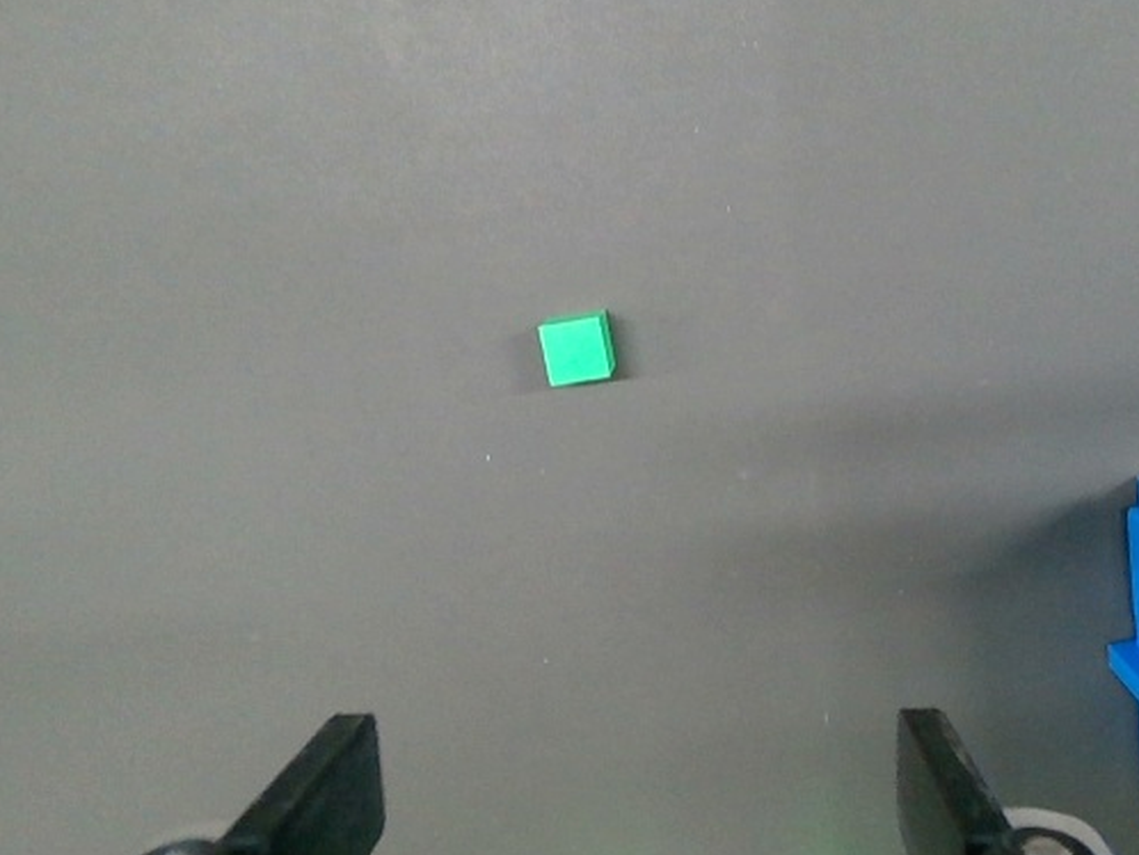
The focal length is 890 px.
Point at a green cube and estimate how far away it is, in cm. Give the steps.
Position in the image: (577, 339)
Edge pixels: (572, 315), (582, 383)
Size in pixels = sqrt((582 - 572)^2 + (383 - 315)^2) = 69 px
True size ≈ 4.0 cm
Distance from the camera = focal length * true size / size in pixels = 890 * 4.0 / 69 = 51.6 cm
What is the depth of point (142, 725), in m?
0.616
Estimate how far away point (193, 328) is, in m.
0.537
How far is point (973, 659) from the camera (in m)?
0.593
